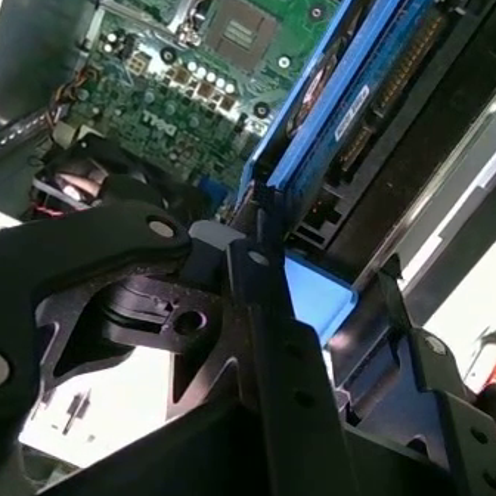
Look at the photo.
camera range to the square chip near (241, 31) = 392 mm
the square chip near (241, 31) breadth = 40 mm
